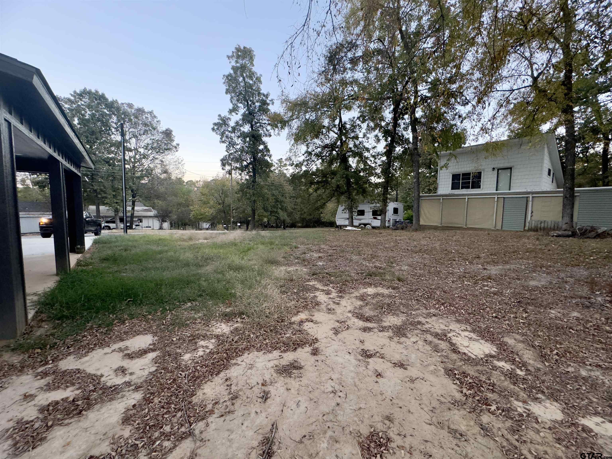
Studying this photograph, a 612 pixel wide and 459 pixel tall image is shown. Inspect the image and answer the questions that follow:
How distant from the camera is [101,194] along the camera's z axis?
24000 millimetres

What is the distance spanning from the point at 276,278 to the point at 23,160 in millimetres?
7223

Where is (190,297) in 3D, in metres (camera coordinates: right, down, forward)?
(-1.77, 1.04, 3.88)

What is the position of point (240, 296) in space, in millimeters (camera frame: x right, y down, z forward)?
(-1022, 1044, 3977)

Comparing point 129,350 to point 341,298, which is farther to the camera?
point 341,298

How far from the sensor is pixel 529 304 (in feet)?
11.7

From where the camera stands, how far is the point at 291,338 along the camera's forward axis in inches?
109

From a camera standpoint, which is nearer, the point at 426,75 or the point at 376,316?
the point at 376,316

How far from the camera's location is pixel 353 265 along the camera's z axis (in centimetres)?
616

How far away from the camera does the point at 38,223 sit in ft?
59.1

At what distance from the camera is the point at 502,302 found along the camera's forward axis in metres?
3.71

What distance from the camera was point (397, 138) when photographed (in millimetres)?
16203

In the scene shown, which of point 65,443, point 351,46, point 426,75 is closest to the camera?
point 65,443

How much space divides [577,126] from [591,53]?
1186cm

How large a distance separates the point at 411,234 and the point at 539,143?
751cm

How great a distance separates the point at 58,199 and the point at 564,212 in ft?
52.3

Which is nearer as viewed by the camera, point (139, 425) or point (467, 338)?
point (139, 425)

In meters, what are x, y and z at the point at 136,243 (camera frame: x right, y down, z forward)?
(-6.55, 0.54, 9.84)

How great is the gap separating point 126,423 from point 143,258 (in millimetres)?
5779

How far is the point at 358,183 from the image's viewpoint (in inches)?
725

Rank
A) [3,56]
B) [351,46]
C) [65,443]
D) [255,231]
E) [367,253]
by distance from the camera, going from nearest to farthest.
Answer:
1. [65,443]
2. [3,56]
3. [351,46]
4. [367,253]
5. [255,231]

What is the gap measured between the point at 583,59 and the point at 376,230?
10333 mm

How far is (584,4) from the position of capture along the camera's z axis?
379 centimetres
